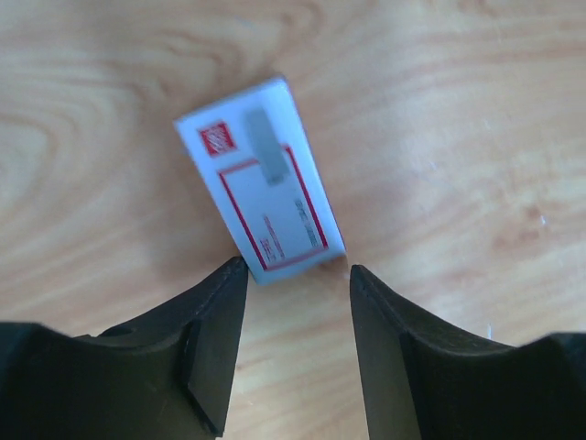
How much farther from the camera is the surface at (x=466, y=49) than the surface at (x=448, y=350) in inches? 2.6 inches
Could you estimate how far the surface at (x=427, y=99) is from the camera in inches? 5.2 inches
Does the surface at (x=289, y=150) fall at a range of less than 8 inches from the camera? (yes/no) yes
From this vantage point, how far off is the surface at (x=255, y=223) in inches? 5.4 inches
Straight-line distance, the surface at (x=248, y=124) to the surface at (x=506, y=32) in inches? 3.9 inches
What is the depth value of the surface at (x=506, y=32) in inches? 5.0 inches
